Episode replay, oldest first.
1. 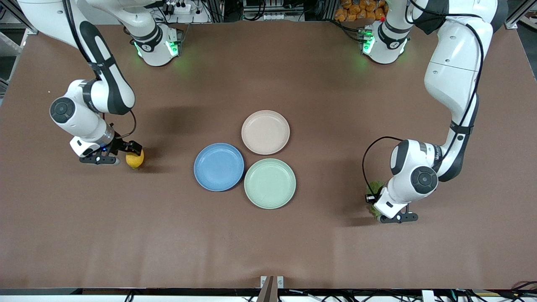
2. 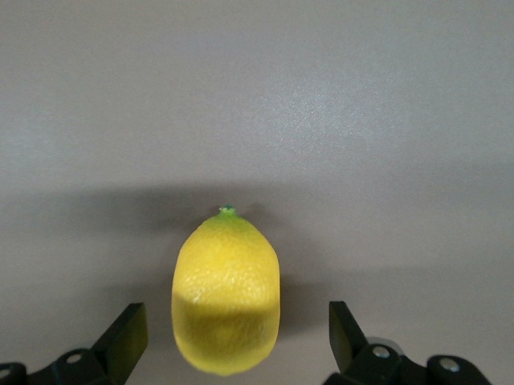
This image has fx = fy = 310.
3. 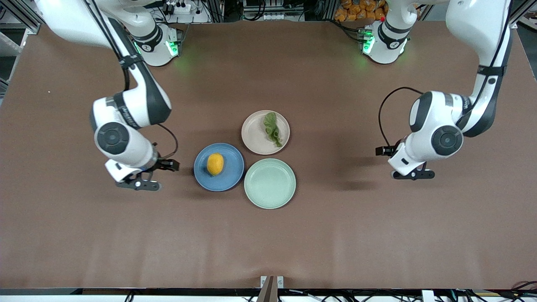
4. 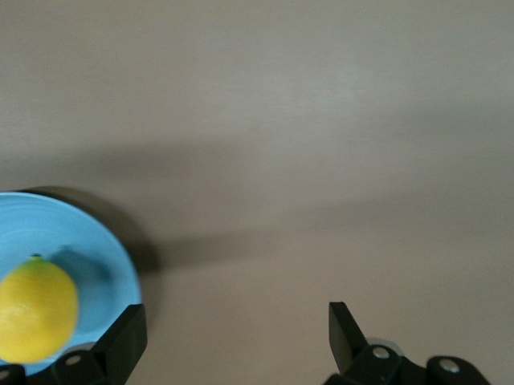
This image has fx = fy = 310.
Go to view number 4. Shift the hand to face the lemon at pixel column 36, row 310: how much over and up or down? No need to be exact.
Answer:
Needs 0.17 m left and 0.04 m down to point at the lemon at pixel column 36, row 310.
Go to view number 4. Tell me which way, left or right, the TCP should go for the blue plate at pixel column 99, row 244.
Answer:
Left.
